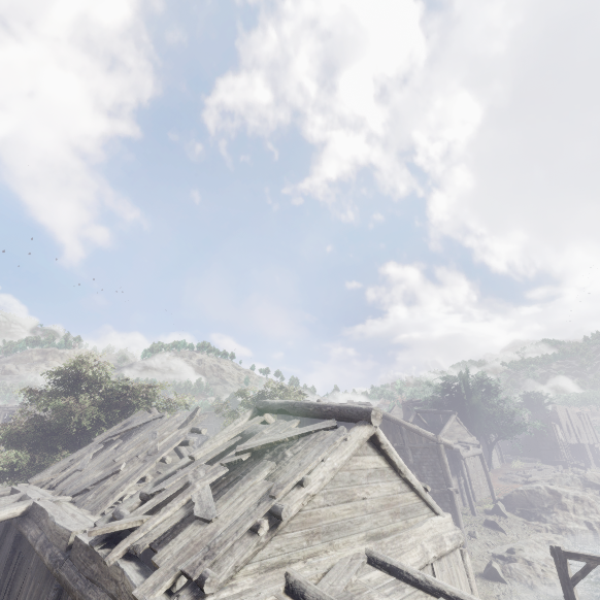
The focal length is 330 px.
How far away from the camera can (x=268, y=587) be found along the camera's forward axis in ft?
17.6

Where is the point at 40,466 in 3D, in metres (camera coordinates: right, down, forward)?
(-14.32, 9.38, 18.57)

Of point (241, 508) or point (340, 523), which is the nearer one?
point (241, 508)

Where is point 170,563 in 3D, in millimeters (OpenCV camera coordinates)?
(-1987, 4101, 5189)

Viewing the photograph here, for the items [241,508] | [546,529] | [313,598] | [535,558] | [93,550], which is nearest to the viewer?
[313,598]

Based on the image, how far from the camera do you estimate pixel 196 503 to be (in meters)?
6.48

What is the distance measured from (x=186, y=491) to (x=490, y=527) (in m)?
28.5

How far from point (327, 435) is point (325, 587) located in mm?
2699

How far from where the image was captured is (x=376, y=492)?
26.2 ft

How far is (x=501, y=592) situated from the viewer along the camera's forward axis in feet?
59.2

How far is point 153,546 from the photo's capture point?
5.75 meters

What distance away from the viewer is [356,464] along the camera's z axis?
300 inches

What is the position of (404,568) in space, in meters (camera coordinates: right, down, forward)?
(2.04, 5.29, 6.54)

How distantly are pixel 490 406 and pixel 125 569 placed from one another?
47643 mm

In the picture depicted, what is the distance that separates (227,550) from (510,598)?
20989 millimetres

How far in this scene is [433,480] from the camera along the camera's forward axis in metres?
23.6

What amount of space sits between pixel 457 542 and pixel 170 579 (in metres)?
8.57

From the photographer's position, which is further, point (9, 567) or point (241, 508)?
point (9, 567)

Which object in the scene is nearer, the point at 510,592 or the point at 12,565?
the point at 12,565

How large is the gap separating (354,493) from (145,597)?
4.31m

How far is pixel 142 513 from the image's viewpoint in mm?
6906

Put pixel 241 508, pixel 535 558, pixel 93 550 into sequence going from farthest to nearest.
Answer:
1. pixel 535 558
2. pixel 93 550
3. pixel 241 508

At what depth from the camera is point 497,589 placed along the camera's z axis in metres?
18.3
